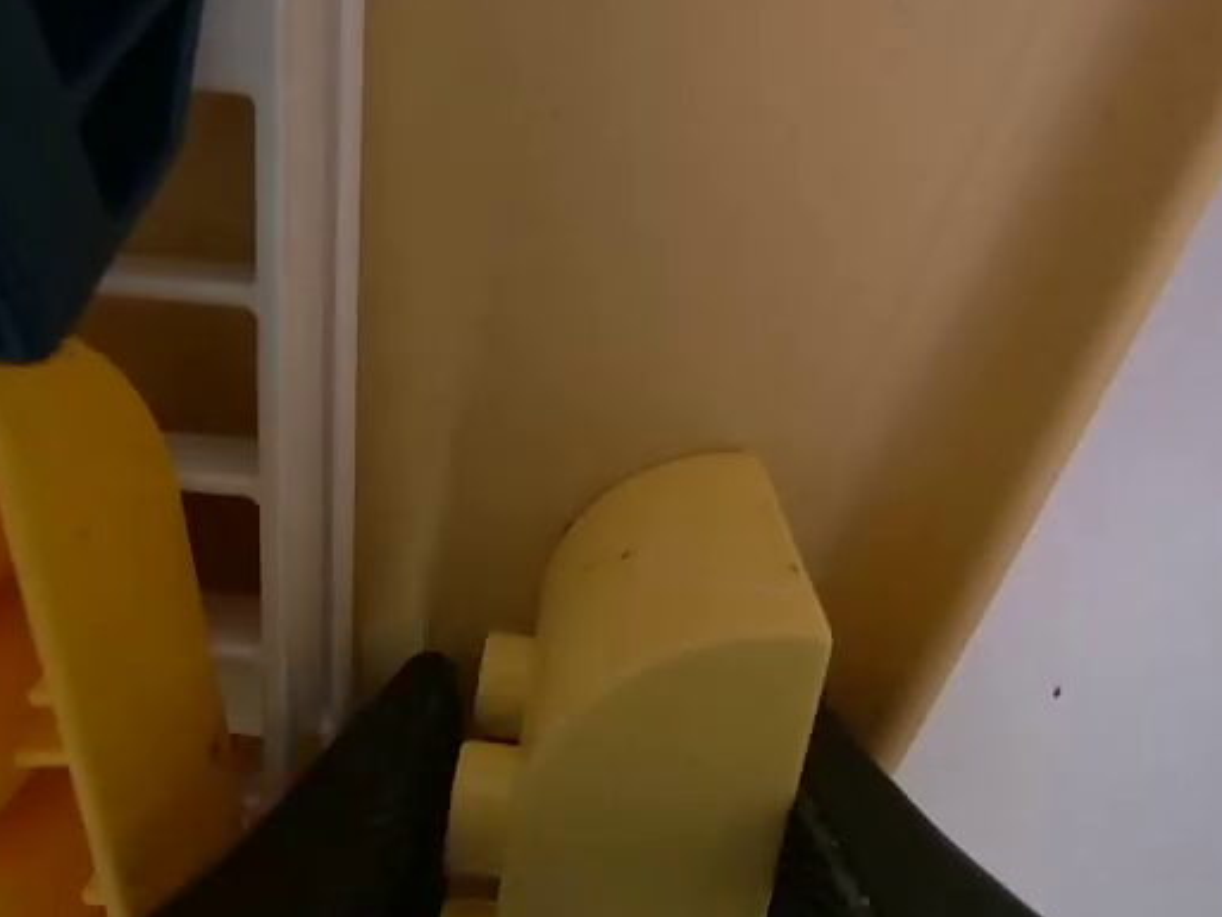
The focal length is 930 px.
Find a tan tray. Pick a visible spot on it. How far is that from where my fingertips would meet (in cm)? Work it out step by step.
Where the fingertips would meet: at (589, 698), depth ≈ 9.5 cm
Tan tray: at (684, 67), depth ≈ 7.9 cm
Ahead = object depth − fingertip depth = 7.9 − 9.5 = -1.6 cm
Right of the fingertips ≈ 0.8 cm
Down from the fingertips ≈ -5.9 cm
Distance = √(ahead² + right² + down²) = √((-1.6)² + 0.8² + (-5.9)²) = 6.2 cm
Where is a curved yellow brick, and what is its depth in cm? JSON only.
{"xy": [684, 687], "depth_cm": 6.4}
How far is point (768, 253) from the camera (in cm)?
8.4
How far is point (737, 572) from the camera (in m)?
0.07
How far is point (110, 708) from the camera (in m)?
0.06
